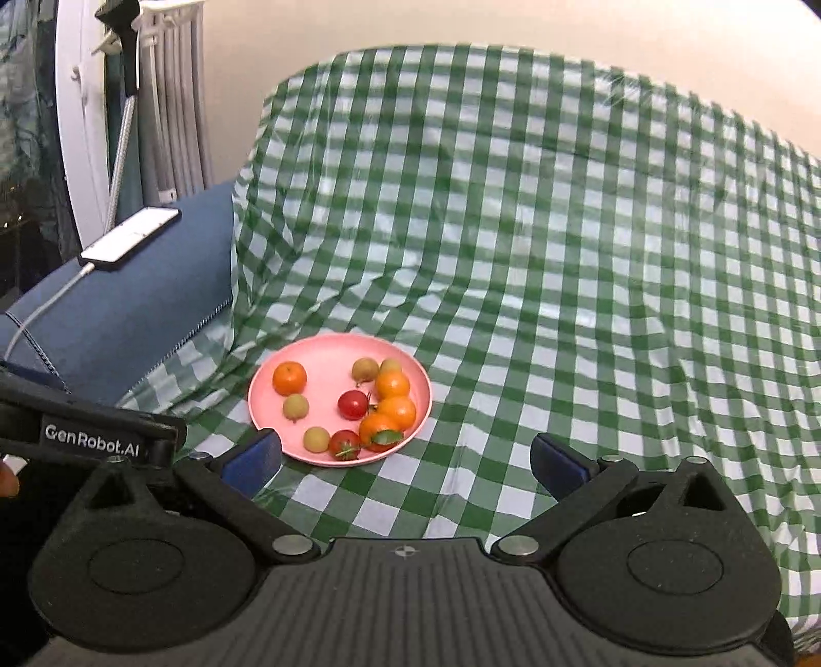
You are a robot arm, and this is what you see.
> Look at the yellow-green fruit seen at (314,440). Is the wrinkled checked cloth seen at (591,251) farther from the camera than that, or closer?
farther
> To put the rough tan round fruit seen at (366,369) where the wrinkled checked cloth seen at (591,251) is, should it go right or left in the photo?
right
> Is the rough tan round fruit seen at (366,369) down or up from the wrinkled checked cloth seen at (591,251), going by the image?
down
